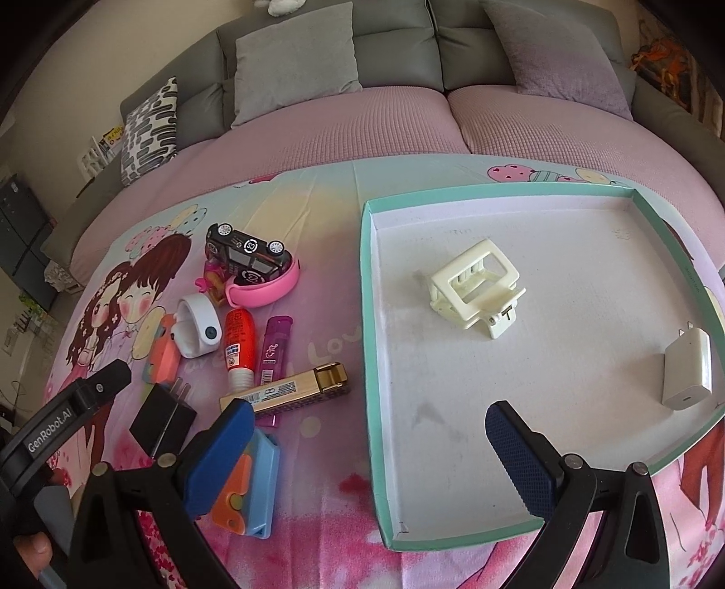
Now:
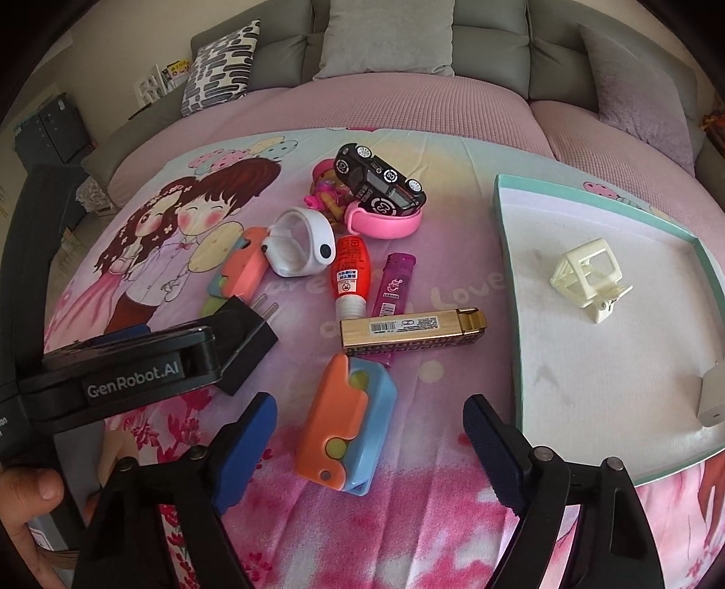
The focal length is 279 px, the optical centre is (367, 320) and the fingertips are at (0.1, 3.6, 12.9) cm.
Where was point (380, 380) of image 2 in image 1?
[259, 442]
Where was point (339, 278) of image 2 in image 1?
[227, 353]
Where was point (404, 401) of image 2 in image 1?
[290, 456]
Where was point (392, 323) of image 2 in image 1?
[257, 394]
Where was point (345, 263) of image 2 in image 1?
[230, 339]
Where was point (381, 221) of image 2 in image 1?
[252, 292]
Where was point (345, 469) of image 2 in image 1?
[243, 518]
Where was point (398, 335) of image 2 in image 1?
[264, 403]
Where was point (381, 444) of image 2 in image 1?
[272, 496]
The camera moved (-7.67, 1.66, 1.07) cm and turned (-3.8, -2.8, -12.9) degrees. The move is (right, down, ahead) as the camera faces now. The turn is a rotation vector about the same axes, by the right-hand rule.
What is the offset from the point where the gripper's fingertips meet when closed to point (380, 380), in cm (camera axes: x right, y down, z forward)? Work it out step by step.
Same point in image 1: (259, 442)
Lens distortion: too large to triangulate
Estimated depth ≈ 13.9 cm
Right of the camera = (x − centre x) × depth ÷ focal length = (380 − 367) × 13.9 ÷ 279 = 0.6 cm
Down from the camera = (y − centre y) × depth ÷ focal length = (380 − 320) × 13.9 ÷ 279 = 3.0 cm
Offset = (right, down, depth) − fingertips = (0.6, 3.0, 13.9) − (0.1, 3.6, 12.9) = (0.5, -0.6, 1.0) cm
Between the fingers? maybe
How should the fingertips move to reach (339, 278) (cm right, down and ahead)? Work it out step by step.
Same point in image 1: (227, 353)
Lens distortion: too large to triangulate
Estimated depth ≈ 17.9 cm
Right of the camera = (x − centre x) × depth ÷ focal length = (339 − 367) × 17.9 ÷ 279 = -1.8 cm
Down from the camera = (y − centre y) × depth ÷ focal length = (278 − 320) × 17.9 ÷ 279 = -2.7 cm
Offset = (right, down, depth) − fingertips = (-1.8, -2.7, 17.9) − (0.1, 3.6, 12.9) = (-1.9, -6.3, 5.0) cm
Between the fingers? no
